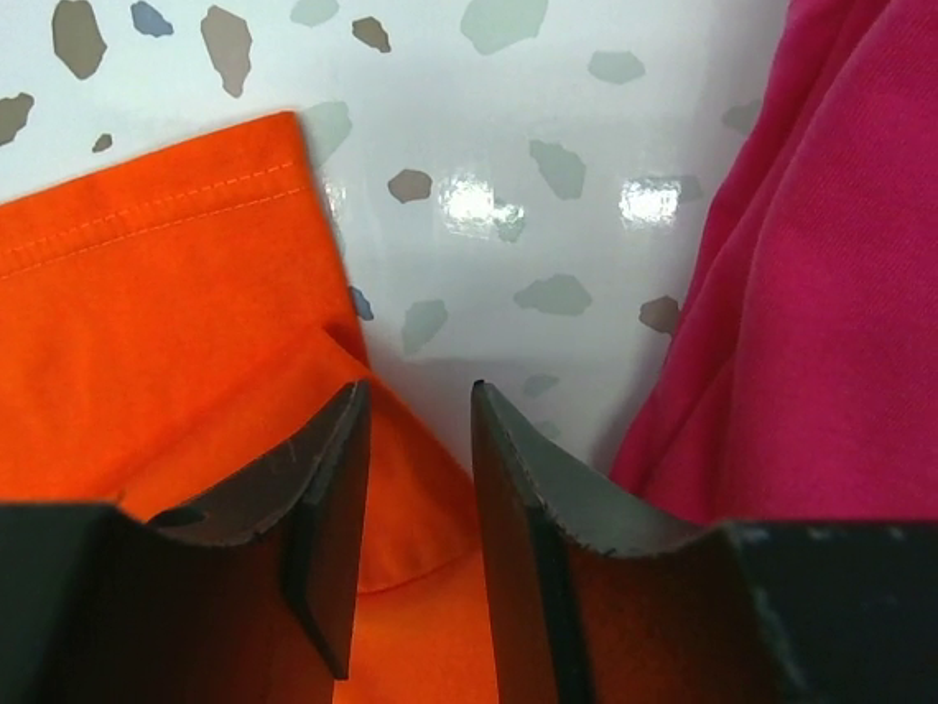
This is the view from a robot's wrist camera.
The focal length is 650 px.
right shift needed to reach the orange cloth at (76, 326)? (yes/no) No.
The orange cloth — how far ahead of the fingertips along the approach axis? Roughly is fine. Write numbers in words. Three centimetres.
